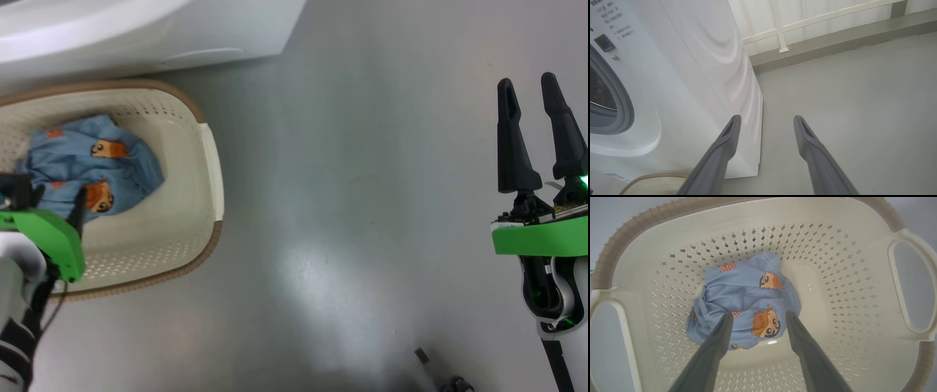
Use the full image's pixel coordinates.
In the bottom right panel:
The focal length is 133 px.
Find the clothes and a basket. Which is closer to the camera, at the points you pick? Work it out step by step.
Clothes: pixel (741, 292), depth ≈ 17.7 cm
Basket: pixel (833, 265), depth ≈ 21.2 cm
Compare the depths: 17.7 < 21.2
Closer to the camera: clothes
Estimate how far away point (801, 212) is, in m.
0.144
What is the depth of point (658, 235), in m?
0.122
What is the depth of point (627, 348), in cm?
11.9
